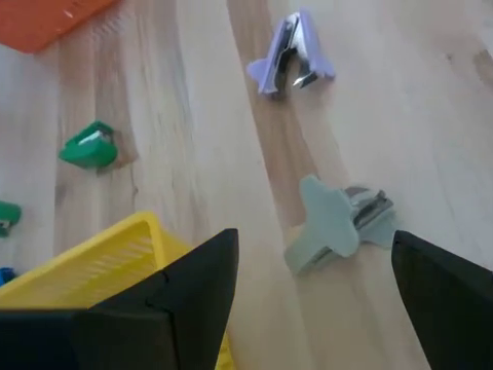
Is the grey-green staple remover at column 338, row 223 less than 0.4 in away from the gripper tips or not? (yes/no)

no

